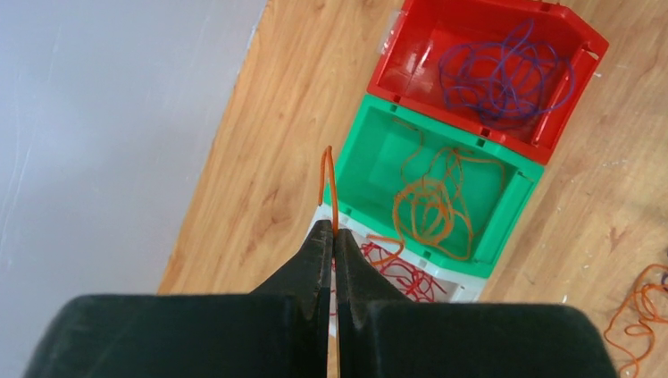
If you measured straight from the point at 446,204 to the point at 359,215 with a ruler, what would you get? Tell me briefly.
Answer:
0.105 metres
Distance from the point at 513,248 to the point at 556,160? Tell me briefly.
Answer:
Around 0.098 metres.
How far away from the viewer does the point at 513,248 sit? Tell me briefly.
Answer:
Estimated at 0.396 metres.
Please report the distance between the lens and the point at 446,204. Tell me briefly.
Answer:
0.422 metres or so.
